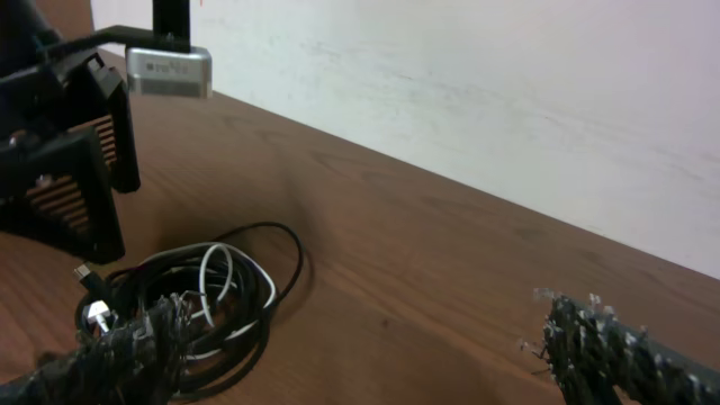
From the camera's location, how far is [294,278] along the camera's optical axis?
34.6cm

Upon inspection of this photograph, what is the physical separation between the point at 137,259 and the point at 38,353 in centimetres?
10.2

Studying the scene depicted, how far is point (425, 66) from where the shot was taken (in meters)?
0.571

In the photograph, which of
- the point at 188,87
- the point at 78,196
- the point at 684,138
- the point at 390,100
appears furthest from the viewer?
the point at 390,100

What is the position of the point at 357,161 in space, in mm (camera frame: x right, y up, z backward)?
(1, 65, -607)

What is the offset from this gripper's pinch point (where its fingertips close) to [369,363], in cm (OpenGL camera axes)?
(1.0, -9.2, -18.9)

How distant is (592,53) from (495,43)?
123 mm

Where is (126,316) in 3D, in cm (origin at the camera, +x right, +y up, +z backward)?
(-16.2, -8.1, -25.4)

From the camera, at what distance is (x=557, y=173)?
1.794 ft

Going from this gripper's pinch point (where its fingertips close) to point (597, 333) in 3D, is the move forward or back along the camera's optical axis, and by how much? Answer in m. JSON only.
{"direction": "back", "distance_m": 0.019}

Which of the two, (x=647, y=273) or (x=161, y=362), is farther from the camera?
(x=647, y=273)

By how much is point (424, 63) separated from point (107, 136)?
1.501 feet

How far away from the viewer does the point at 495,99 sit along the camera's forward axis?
0.545m

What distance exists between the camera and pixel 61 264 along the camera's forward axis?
0.305 metres

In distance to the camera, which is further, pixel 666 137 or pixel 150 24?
pixel 150 24

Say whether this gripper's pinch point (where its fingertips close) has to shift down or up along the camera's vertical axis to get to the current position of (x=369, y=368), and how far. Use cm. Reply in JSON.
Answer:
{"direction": "down", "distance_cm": 9.5}

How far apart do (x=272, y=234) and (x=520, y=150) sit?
0.394 metres

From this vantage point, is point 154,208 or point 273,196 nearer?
point 154,208

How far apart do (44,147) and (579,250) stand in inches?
22.45

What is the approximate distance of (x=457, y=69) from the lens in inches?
21.73

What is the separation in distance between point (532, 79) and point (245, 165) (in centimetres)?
42.5

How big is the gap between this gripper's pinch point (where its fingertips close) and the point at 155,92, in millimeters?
171

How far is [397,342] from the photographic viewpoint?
307 mm

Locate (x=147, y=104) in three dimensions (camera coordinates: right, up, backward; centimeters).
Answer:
(-37.1, 17.2, -64.5)

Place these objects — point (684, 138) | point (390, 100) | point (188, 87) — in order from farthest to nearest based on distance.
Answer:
point (390, 100)
point (684, 138)
point (188, 87)

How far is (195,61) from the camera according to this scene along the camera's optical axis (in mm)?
192

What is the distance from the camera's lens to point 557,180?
55.0 centimetres
